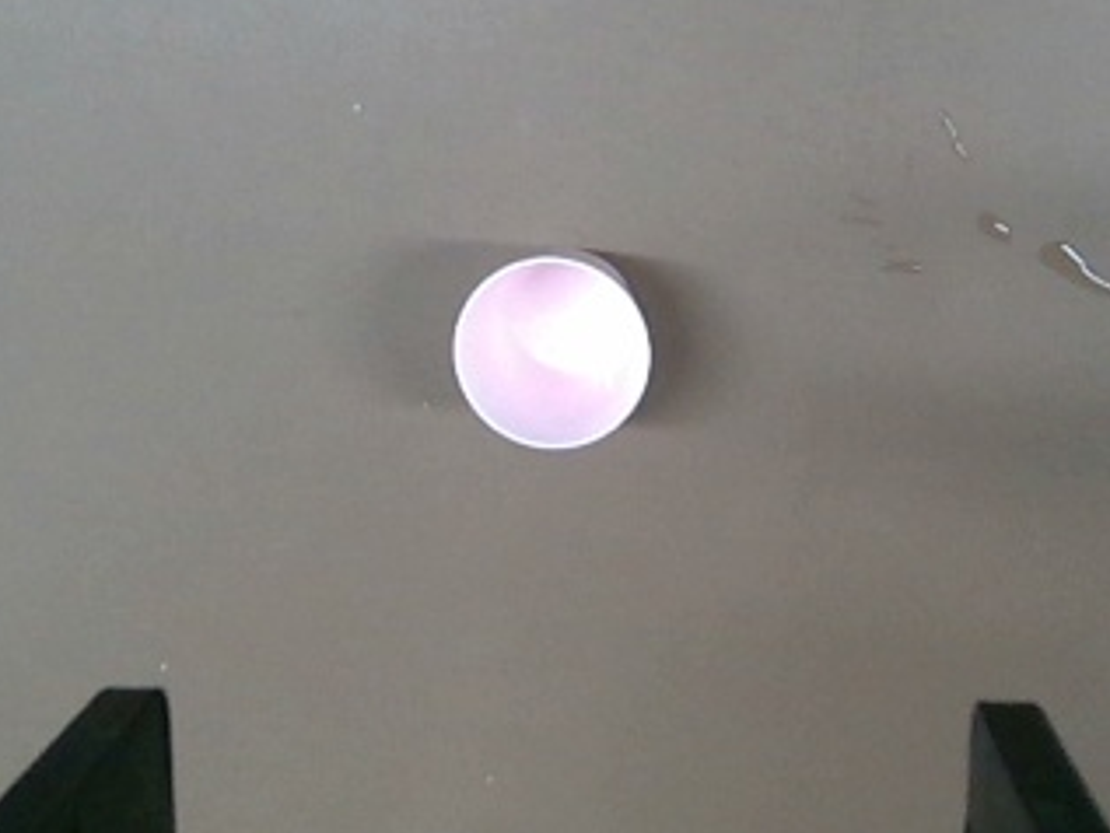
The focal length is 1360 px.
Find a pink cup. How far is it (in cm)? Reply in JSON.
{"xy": [551, 351], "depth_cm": 59.1}
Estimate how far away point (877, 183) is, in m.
0.60
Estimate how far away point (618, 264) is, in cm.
60.8
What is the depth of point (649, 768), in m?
0.65
